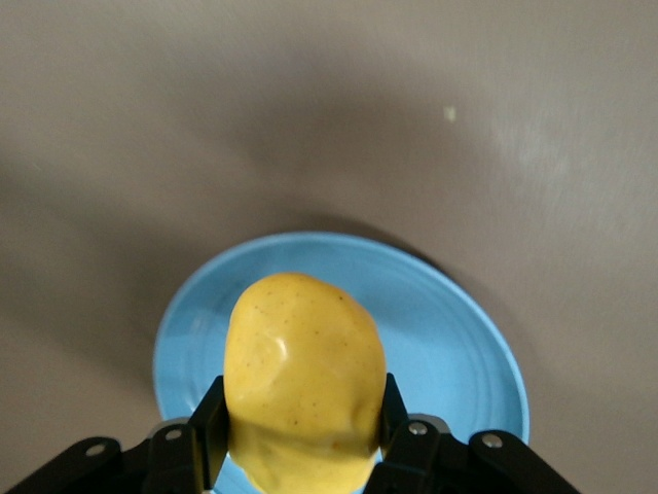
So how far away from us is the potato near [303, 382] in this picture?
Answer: I'd say 12 centimeters.
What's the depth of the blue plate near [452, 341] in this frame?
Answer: Roughly 20 centimeters from the viewpoint.
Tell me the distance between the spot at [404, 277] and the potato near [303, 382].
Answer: Roughly 9 centimeters in a straight line.
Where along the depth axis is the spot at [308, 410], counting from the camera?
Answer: Around 12 centimeters.
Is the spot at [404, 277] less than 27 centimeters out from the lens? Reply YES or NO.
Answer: YES
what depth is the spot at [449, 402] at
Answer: Maybe 21 centimeters.
